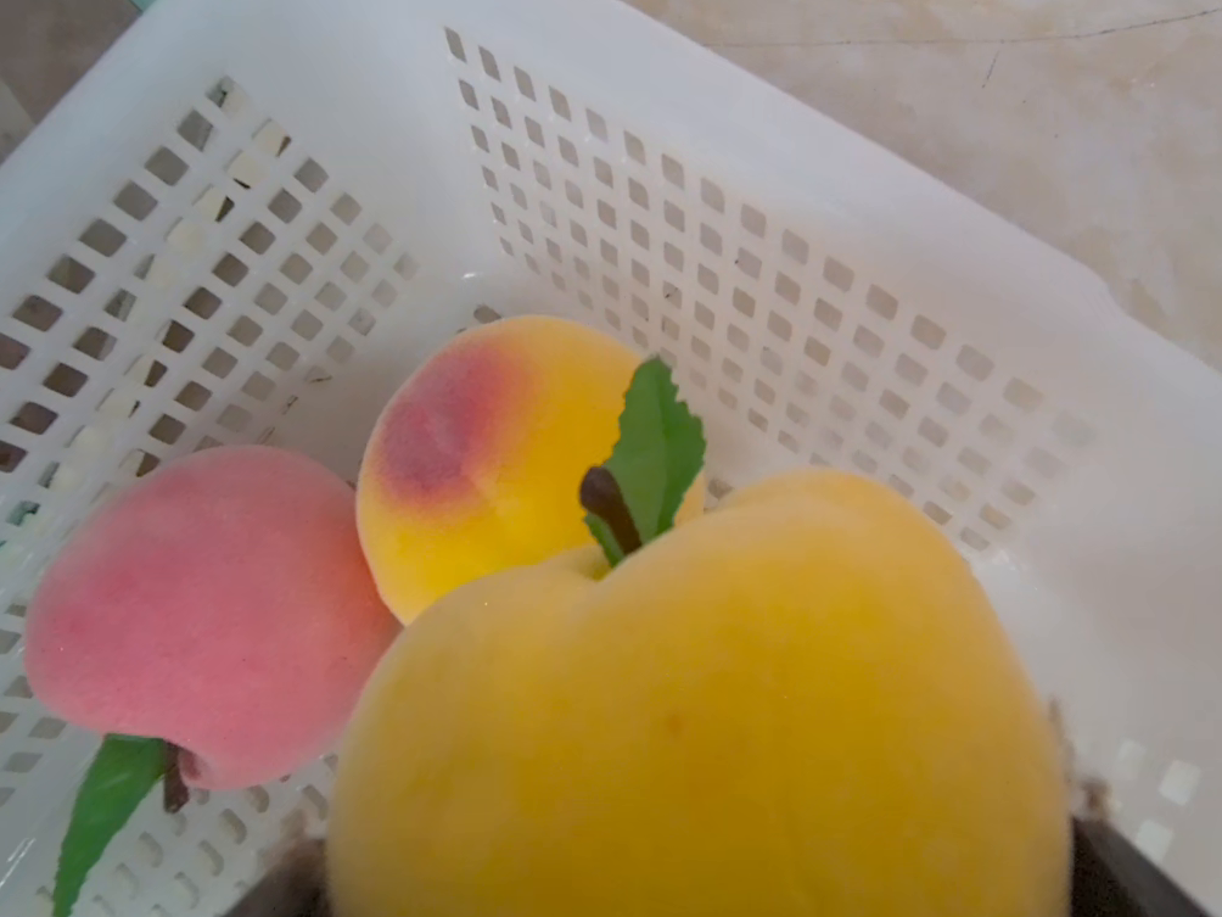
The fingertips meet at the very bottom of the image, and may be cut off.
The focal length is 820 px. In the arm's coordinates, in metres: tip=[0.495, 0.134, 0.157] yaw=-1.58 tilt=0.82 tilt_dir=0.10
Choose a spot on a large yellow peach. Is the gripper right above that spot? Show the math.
Large yellow peach: pixel (698, 719)
Where the gripper would land: (706, 880)
Gap right in the picture: about 0.002 m
Gap up in the picture: about 0.016 m
Picture right, in the arm's axes = (cos(yaw), sin(yaw)) = (cos(-1.58), sin(-1.58)) = (-0.009, -1.000)
Picture up, in the arm's axes = (-sin(yaw), cos(yaw)) = (1.000, -0.009)
Move = gap right * picture right + gap up * picture up = 0.002 * (-0.009, -1.000) + 0.016 * (1.000, -0.009) = (0.016, -0.002) m
Goal = tip + move = (0.495, 0.134) + (0.016, -0.002) = (0.511, 0.132) m
Length of the move = sqrt(0.016^2 + (-0.002)^2) = 0.016 m
Lined up (within 0.02 m)? 0.016 < 0.02, so yes
